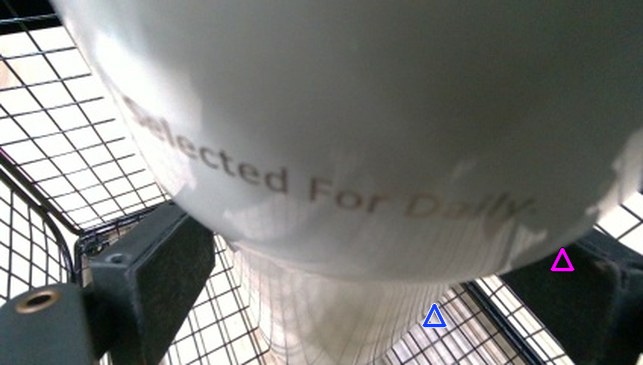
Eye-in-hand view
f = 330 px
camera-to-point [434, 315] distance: 7.5 inches
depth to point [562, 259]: 2.6 inches
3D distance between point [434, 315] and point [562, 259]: 5.4 inches
